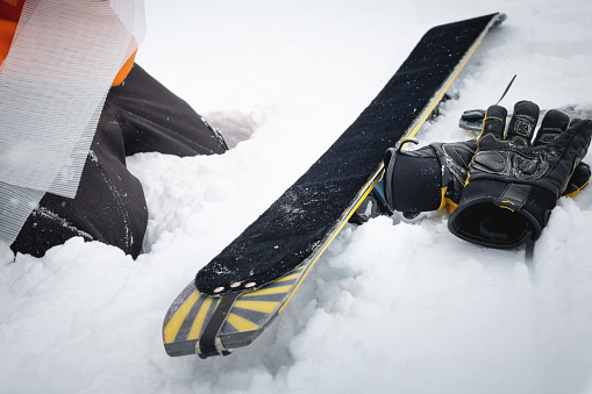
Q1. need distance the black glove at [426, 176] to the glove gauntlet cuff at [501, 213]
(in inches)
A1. around 5.1 in

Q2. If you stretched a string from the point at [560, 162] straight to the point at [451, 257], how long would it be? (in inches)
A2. around 8.7 in

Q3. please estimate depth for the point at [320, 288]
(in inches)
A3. around 33.8 in

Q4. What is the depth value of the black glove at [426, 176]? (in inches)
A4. around 36.2 in

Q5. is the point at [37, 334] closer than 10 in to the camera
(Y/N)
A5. N

